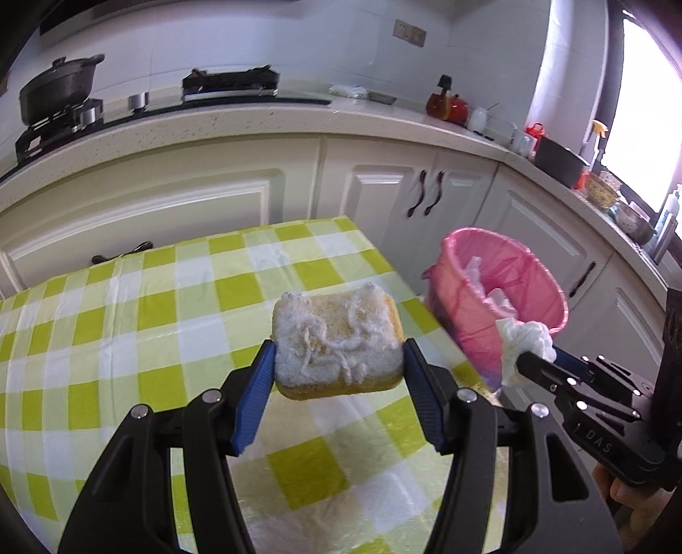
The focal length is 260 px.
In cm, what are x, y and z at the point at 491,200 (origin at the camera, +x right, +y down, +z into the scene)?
(49.5, -26.0, 72.5)

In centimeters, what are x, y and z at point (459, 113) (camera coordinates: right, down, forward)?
(47.9, -67.1, 81.6)

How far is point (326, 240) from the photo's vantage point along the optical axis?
0.431 meters

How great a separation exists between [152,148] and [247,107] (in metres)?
0.147

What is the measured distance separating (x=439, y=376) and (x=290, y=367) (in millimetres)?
64

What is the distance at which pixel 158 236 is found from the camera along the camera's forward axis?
36.5 cm

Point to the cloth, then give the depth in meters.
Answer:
(524, 341), 0.156 meters

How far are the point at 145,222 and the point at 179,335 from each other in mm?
220

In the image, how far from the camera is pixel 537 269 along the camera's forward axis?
15.12 inches

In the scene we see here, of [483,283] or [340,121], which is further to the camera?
[483,283]

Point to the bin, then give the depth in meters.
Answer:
(490, 307), 0.271 meters

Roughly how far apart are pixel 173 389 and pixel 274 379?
0.181 m

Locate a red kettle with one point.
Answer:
(456, 107)

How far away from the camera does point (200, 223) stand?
39.4 centimetres

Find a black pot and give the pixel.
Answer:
[56,90]

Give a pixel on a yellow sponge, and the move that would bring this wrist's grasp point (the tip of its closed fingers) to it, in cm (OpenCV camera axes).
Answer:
(337, 341), offset (-0.1, -0.7, -1.4)

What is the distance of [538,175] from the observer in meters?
0.531

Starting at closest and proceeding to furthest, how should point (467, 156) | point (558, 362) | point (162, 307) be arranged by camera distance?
1. point (558, 362)
2. point (162, 307)
3. point (467, 156)

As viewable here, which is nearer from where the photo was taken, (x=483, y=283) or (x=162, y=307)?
(x=162, y=307)

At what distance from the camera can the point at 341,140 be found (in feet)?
1.351

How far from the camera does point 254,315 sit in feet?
0.979

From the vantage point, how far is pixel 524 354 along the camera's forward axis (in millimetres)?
153

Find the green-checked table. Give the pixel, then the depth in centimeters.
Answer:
(149,307), 27.2 centimeters
